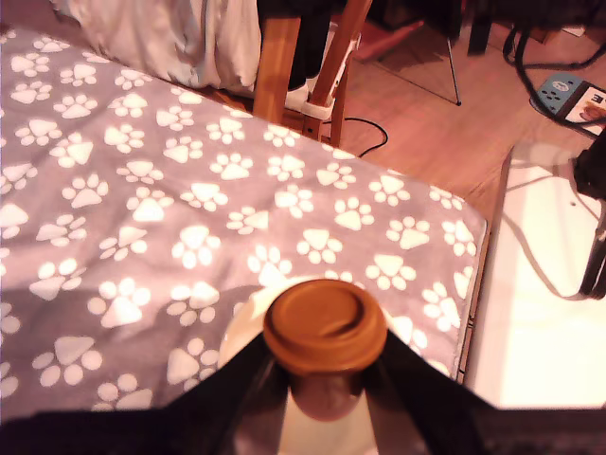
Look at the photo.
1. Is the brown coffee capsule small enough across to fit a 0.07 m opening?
yes
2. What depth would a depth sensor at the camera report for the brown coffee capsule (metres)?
about 0.103 m
